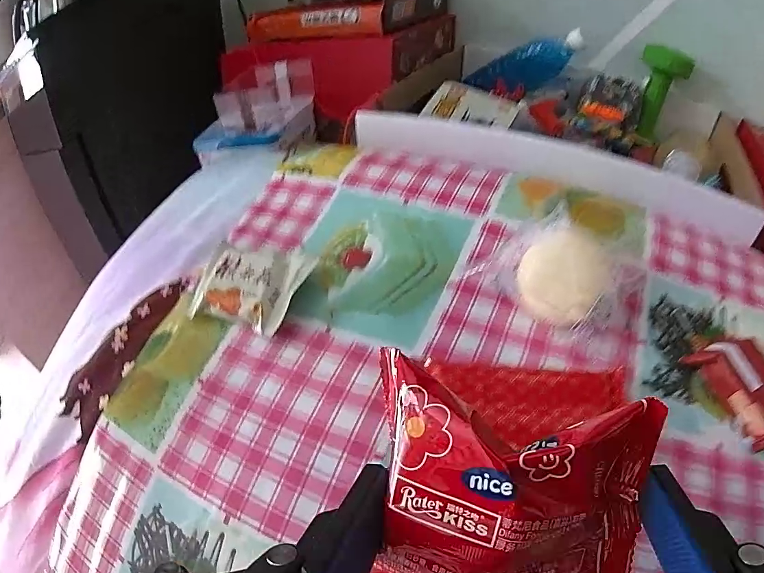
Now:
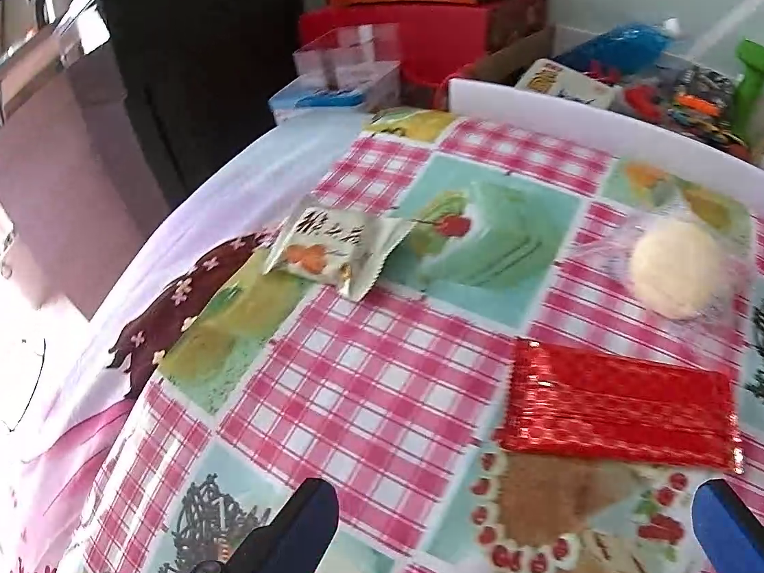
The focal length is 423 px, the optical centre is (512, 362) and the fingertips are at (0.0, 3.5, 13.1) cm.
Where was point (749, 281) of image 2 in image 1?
[643, 280]
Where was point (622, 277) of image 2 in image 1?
[510, 292]
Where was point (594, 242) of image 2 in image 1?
[486, 260]
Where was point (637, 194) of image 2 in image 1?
[528, 209]
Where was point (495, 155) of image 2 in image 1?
[394, 185]
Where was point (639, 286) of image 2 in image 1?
[525, 298]
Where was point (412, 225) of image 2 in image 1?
[315, 261]
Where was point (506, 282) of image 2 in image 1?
[404, 307]
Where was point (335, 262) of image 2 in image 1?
[249, 303]
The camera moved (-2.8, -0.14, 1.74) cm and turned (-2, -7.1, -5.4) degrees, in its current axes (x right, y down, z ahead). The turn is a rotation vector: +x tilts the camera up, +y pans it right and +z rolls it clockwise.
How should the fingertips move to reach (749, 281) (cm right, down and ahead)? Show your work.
Match in image 1: (643, 280)
Lens distortion: too large to triangulate
Depth ≈ 24.9 cm
Right of the camera ≈ 15.9 cm
Down from the camera ≈ -5.5 cm
Offset = (right, down, depth) − fingertips = (15.9, -5.5, 24.9) − (0.0, 3.5, 13.1) = (15.9, -9.0, 11.8) cm
Would closing now pinch that exact spot? no
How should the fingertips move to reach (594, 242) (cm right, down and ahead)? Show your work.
Match in image 1: (486, 260)
Lens distortion: too large to triangulate
Depth ≈ 25.6 cm
Right of the camera ≈ 5.2 cm
Down from the camera ≈ -7.6 cm
Offset = (right, down, depth) − fingertips = (5.2, -7.6, 25.6) − (0.0, 3.5, 13.1) = (5.2, -11.1, 12.5) cm
Would closing now pinch that exact spot? no
